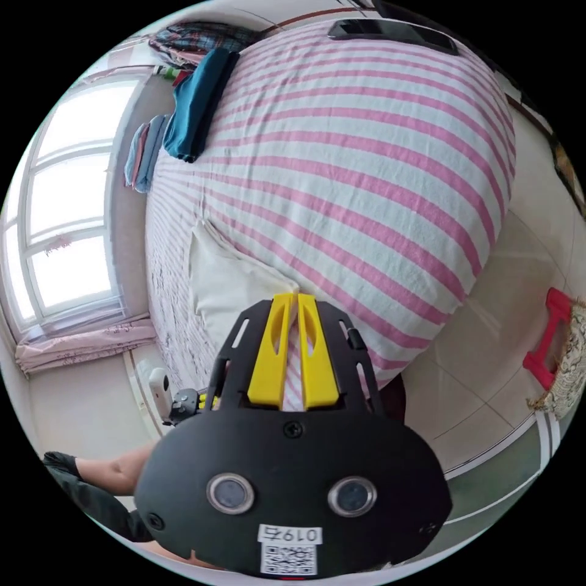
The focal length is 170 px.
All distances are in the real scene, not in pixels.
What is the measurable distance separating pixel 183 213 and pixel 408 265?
61.2 centimetres

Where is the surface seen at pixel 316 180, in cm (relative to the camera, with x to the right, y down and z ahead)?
(2.2, -12.4, 15.7)

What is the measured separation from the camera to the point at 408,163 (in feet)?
0.320

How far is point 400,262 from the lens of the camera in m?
0.128

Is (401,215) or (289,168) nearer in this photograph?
(401,215)

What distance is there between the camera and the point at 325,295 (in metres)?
0.188

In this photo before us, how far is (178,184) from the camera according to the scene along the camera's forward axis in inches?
17.99

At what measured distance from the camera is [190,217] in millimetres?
409

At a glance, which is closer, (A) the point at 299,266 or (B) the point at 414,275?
(B) the point at 414,275

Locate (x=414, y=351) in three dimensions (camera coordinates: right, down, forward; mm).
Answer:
(143, 64, 169)

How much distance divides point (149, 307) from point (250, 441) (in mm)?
2445

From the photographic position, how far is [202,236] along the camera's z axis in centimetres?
29.6

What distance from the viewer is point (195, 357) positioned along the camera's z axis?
2.362 feet

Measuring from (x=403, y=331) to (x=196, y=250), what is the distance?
1.349ft

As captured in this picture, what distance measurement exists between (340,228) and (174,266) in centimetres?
71.6

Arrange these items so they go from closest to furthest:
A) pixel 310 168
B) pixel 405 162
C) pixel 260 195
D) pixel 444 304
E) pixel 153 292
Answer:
pixel 405 162 → pixel 444 304 → pixel 310 168 → pixel 260 195 → pixel 153 292

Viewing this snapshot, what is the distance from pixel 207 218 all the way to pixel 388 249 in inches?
15.14

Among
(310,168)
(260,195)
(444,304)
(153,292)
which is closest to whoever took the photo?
(444,304)

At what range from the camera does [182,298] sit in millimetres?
599

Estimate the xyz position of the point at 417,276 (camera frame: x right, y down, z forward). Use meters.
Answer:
(0.104, -0.019, 0.124)

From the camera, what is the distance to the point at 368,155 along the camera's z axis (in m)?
0.115

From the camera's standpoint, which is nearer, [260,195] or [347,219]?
[347,219]

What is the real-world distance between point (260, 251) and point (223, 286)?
11.3 cm
